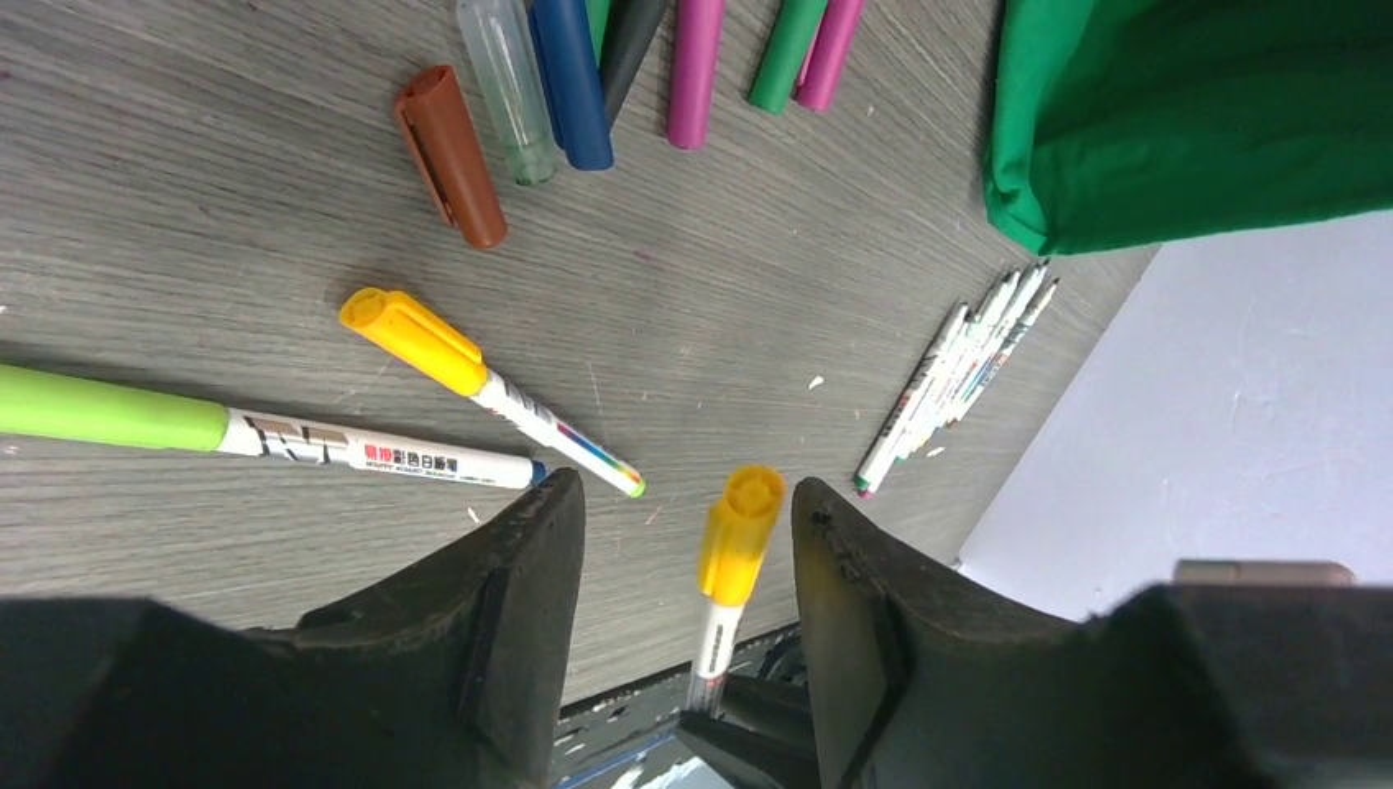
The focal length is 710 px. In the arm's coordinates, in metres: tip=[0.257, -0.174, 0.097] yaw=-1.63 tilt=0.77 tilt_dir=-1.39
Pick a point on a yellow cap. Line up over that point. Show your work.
Yellow cap: at (740, 535)
Spot straight below the gripper: (684, 484)
Gap right in the image ≈ -0.001 m
Gap up in the image ≈ -0.002 m
Image right, in the arm's axes = (cos(yaw), sin(yaw)) = (cos(-1.63), sin(-1.63)) = (-0.059, -0.998)
Image up, in the arm's axes = (-sin(yaw), cos(yaw)) = (0.998, -0.059)
Move = gap right × image right + gap up × image up = -0.001 × (-0.059, -0.998) + (-0.002) × (0.998, -0.059) = (-0.002, 0.001) m
Goal = tip + move = (0.257, -0.174) + (-0.002, 0.001) = (0.255, -0.173) m
Length of the move = √((-0.002)² + 0.001²) = 0.002 m
Already lined up (within 0.02 m)? 0.002 < 0.02, so yes
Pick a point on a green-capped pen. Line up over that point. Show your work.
Green-capped pen: at (247, 431)
Spot straight below the gripper: (684, 484)
Gap right in the image ≈ -0.062 m
Gap up in the image ≈ 0.002 m
Image right, in the arm's axes = (cos(yaw), sin(yaw)) = (cos(-1.63), sin(-1.63)) = (-0.059, -0.998)
Image up, in the arm's axes = (-sin(yaw), cos(yaw)) = (0.998, -0.059)
Move = gap right × image right + gap up × image up = -0.062 × (-0.059, -0.998) + 0.002 × (0.998, -0.059) = (0.006, 0.062) m
Goal = tip + move = (0.257, -0.174) + (0.006, 0.062) = (0.263, -0.112) m
Length of the move = √(0.006² + 0.062²) = 0.062 m
Already lined up (within 0.02 m)? 0.062 ≥ 0.02, so no
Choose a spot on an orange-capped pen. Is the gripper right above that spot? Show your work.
Orange-capped pen: at (487, 387)
Spot straight below the gripper: (684, 484)
Gap right in the image ≈ -0.006 m
Gap up in the image ≈ -0.015 m (measured parallel to the ground, though from here the point appears above the landing spot)
Image right, in the arm's axes = (cos(yaw), sin(yaw)) = (cos(-1.63), sin(-1.63)) = (-0.059, -0.998)
Image up, in the arm's axes = (-sin(yaw), cos(yaw)) = (0.998, -0.059)
Move = gap right × image right + gap up × image up = -0.006 × (-0.059, -0.998) + (-0.015) × (0.998, -0.059) = (-0.015, 0.007) m
Goal = tip + move = (0.257, -0.174) + (-0.015, 0.007) = (0.242, -0.167) m
Length of the move = √((-0.015)² + 0.007²) = 0.017 m
Lined up (within 0.02 m)? 0.017 < 0.02, so yes
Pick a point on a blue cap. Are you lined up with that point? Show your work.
Blue cap: at (570, 81)
Spot straight below the gripper: (684, 484)
Gap right in the image ≈ 0.025 m (measured parallel to the ground, though from here the point appears left of the landing spot)
Gap up in the image ≈ 0.062 m
Image right, in the arm's axes = (cos(yaw), sin(yaw)) = (cos(-1.63), sin(-1.63)) = (-0.059, -0.998)
Image up, in the arm's axes = (-sin(yaw), cos(yaw)) = (0.998, -0.059)
Move = gap right × image right + gap up × image up = 0.025 × (-0.059, -0.998) + 0.062 × (0.998, -0.059) = (0.060, -0.029) m
Goal = tip + move = (0.257, -0.174) + (0.060, -0.029) = (0.317, -0.203) m
Length of the move = √(0.060² + (-0.029)²) = 0.067 m
Lined up (within 0.02 m)? 0.067 ≥ 0.02, so no
